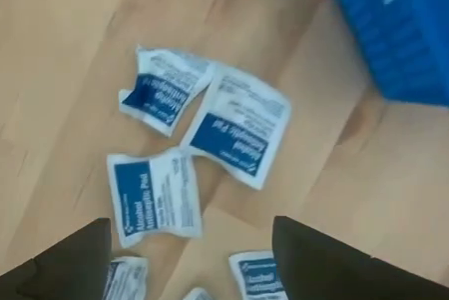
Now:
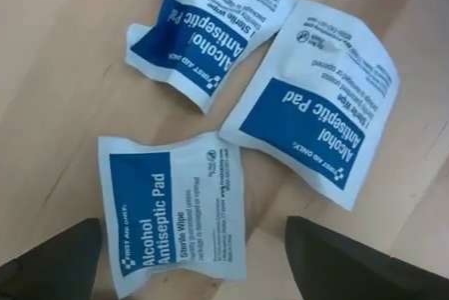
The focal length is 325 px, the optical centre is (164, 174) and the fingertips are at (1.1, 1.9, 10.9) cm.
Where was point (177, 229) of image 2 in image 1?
[157, 207]
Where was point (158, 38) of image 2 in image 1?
[137, 95]
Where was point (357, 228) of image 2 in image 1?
[270, 202]
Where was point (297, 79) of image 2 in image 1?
[221, 113]
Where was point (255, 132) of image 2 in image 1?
[199, 146]
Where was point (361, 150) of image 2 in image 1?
[267, 151]
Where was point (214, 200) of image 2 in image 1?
[179, 188]
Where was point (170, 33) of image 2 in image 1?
[143, 92]
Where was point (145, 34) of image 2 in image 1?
[129, 94]
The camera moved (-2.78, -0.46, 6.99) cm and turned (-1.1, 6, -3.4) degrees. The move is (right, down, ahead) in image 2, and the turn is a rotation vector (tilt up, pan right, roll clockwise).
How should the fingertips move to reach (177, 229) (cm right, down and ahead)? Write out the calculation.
Same point in image 1: (157, 207)
Lens distortion: small
Without the rotation = (157, 207) rotated by (1.1, -6, 3.4) degrees = (121, 199)
Shift in x = 121 − 177 = -56 px
Pixels from centre = 121 − 164 = -43 px
Depth = (focal length × move right − pixels from centre × move ahead) / shift = (325 × (-2.78) − (-43) × 6.99) / (-56) = (-903.5 − (-300.57)) / (-56) = -602.93 / (-56) = 10.8 cm
Right of the camera = (x − centre x) × depth / focal length = (177 − 164) × 10.8 / 325 = 0.4 cm
Down from the camera = (y − centre y) × depth / focal length = (229 − 174) × 10.8 / 325 = 1.8 cm
Offset = (right, down, depth) − fingertips = (0.4, 1.8, 10.8) − (1.1, 1.9, 10.9) = (-0.7, -0.1, -0.1) cm
Is that point where the fingertips would close? yes
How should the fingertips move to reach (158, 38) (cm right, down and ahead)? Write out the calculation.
Same point in image 1: (137, 95)
Lens distortion: small
Without the rotation = (137, 95) rotated by (1.1, -6, 3.4) degrees = (107, 85)
Shift in x = 107 − 158 = -51 px
Pixels from centre = 107 − 164 = -57 px
Depth = (focal length × move right − pixels from centre × move ahead) / shift = (325 × (-2.78) − (-57) × 6.99) / (-51) = (-903.5 − (-398.43)) / (-51) = -505.07 / (-51) = 9.9 cm
Right of the camera = (x − centre x) × depth / focal length = (158 − 164) × 9.9 / 325 = -0.2 cm
Down from the camera = (y − centre y) × depth / focal length = (38 − 174) × 9.9 / 325 = -4.1 cm
Offset = (right, down, depth) − fingertips = (-0.2, -4.1, 9.9) − (1.1, 1.9, 10.9) = (-1.3, -6.0, -1.0) cm
Is that point where the fingertips would close? no
